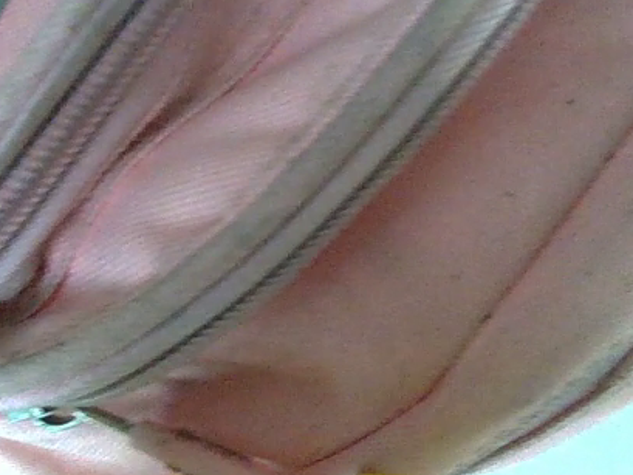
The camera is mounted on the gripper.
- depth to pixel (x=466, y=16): 8.4 centimetres
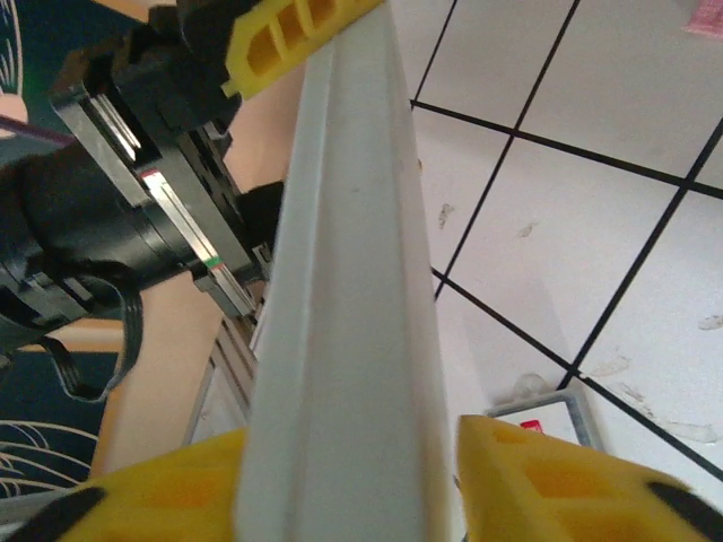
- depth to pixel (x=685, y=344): 18.8 centimetres
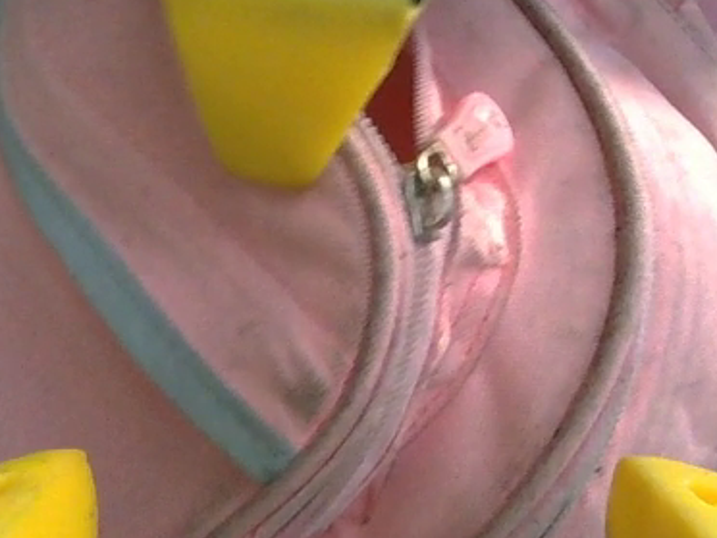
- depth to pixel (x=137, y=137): 13.5 centimetres
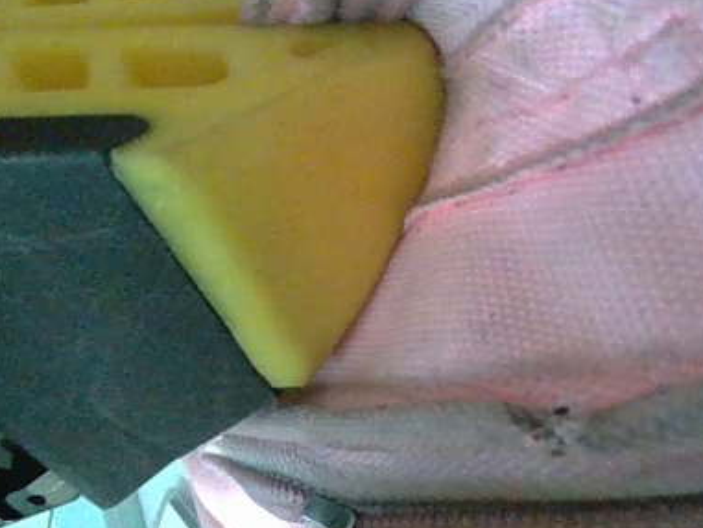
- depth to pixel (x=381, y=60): 7.6 centimetres
